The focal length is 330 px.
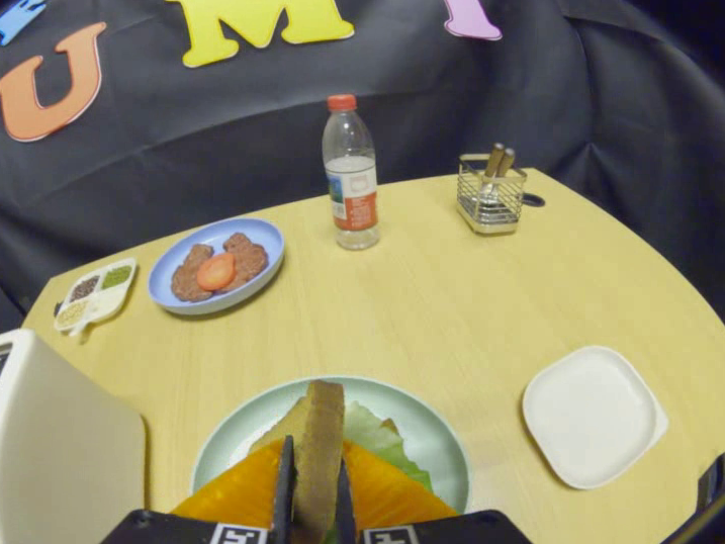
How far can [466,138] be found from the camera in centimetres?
71.6

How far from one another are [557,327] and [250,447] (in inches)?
12.92

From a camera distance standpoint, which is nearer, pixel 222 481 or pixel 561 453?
pixel 222 481

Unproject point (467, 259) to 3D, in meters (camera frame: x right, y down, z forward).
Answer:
(0.139, -0.021, 0.415)

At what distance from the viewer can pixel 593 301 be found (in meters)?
0.327

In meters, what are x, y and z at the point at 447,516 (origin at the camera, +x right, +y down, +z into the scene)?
(0.030, 0.083, 0.069)

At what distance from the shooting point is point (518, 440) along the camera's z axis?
0.694ft

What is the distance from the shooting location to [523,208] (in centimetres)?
52.1

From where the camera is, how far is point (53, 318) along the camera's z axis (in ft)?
1.211

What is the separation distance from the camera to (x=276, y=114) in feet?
1.905

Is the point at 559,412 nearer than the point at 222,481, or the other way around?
the point at 222,481

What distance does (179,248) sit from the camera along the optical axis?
1.498 ft

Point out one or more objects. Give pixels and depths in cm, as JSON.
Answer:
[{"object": "pale green plate", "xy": [442, 437], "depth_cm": 21.2}]

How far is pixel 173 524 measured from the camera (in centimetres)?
4.6

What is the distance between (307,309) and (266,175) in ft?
1.443

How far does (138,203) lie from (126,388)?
51.3 cm

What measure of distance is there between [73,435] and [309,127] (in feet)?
2.267

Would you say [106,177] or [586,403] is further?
[106,177]
